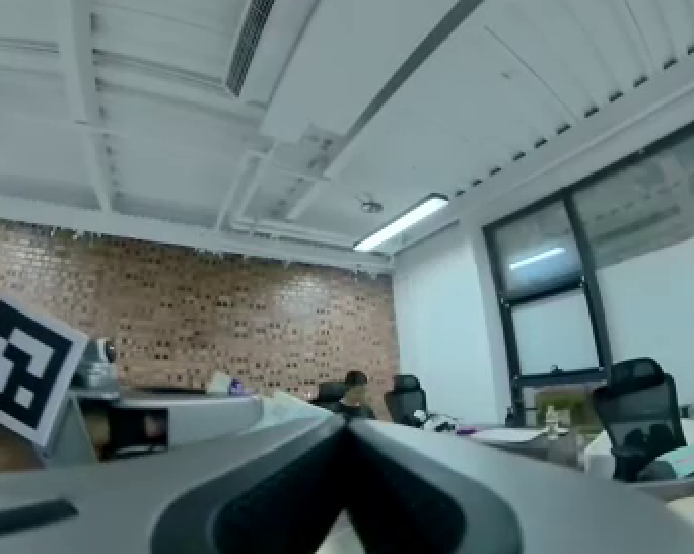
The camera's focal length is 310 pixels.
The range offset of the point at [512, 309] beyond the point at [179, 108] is 3.6 feet.
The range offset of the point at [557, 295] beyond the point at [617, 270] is 1.4 feet.
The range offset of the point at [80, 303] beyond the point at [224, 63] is 2.8 feet.
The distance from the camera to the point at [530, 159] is 8.1 feet.
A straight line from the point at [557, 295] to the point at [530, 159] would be 4.3 feet long.
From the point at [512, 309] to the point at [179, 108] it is 11.4 feet.
